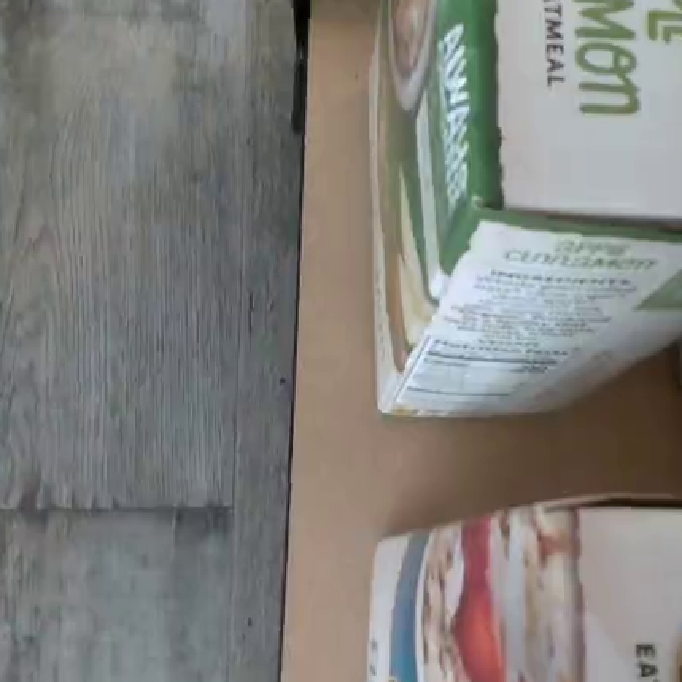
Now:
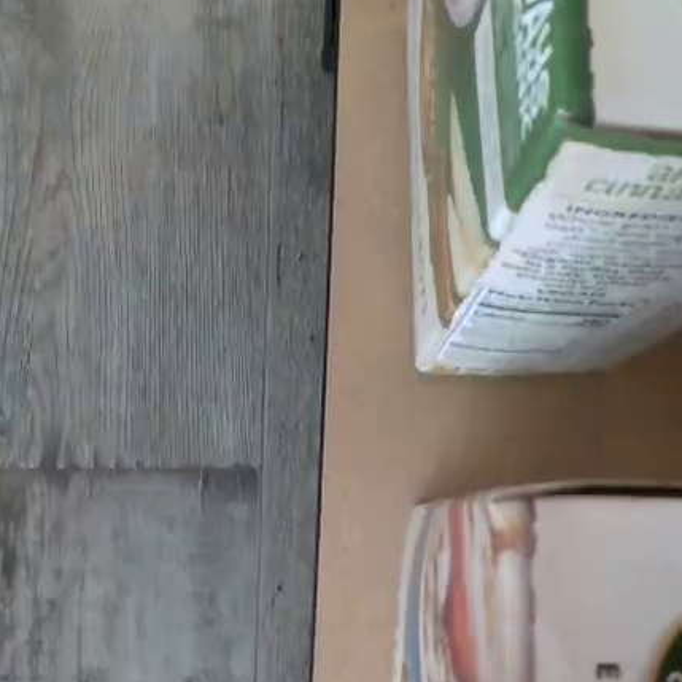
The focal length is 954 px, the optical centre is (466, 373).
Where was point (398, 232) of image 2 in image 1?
[361, 284]
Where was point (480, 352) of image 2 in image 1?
[435, 395]
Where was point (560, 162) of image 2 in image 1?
[479, 237]
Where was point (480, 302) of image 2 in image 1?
[428, 351]
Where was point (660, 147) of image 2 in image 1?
[559, 226]
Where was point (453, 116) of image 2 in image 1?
[402, 187]
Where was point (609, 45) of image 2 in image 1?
[517, 143]
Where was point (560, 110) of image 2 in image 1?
[475, 196]
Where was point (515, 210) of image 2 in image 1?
[448, 274]
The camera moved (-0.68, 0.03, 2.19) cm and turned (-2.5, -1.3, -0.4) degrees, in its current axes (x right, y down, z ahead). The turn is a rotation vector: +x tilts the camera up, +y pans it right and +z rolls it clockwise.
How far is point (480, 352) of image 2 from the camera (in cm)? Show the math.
Match in image 1: (435, 395)
Lens distortion: small
With the camera's turn undone = (435, 395) rotated by (2.5, 1.3, 0.4) degrees = (457, 353)
Parallax in x = 457 - 480 = -23 px
Pixels from centre = 457 - 466 = -9 px
Depth = (focal length * move right - pixels from centre * move ahead) / parallax = (954 * (-0.68) - (-9) * 2.19) / (-23) = (-648.72 - (-19.71)) / (-23) = -629.01 / (-23) = 27.3 cm
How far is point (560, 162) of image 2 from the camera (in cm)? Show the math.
Match in image 1: (479, 237)
Lens distortion: small
With the camera's turn undone = (479, 237) rotated by (2.5, 1.3, 0.4) degrees = (502, 194)
Parallax in x = 502 - 560 = -58 px
Pixels from centre = 502 - 466 = 36 px
Depth = (focal length * move right - pixels from centre * move ahead) / parallax = (954 * (-0.68) - 36 * 2.19) / (-58) = (-648.72 - 78.84) / (-58) = -727.56 / (-58) = 12.5 cm
